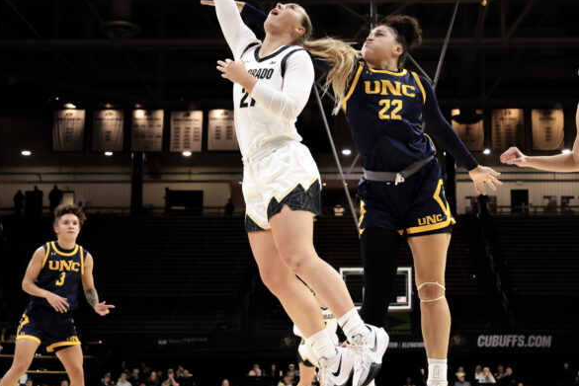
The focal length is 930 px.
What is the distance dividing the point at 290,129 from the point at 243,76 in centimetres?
67

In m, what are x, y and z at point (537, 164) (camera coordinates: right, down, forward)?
(1.33, -0.15, 4.97)

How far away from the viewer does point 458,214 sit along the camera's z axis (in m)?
31.0

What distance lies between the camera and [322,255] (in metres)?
27.5

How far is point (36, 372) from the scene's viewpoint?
2089 centimetres

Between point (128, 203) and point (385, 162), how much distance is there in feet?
97.4

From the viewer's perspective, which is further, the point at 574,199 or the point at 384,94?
the point at 574,199

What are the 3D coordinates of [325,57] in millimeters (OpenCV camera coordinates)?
(196, -735, 5051)

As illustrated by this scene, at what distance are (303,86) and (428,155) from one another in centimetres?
102

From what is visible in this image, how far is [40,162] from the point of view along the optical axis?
34.5m

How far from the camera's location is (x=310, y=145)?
32214 mm

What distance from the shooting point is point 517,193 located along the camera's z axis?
33.2 metres

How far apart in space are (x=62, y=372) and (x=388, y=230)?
698 inches

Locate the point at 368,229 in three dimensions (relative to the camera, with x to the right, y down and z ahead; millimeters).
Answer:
(431, 199, 5104)

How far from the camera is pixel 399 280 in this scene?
69.7 ft

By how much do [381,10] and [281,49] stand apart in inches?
679

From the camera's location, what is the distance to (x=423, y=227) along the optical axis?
16.8 feet

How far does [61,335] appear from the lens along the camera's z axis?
800cm

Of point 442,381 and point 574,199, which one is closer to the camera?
point 442,381

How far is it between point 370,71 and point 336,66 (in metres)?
0.23
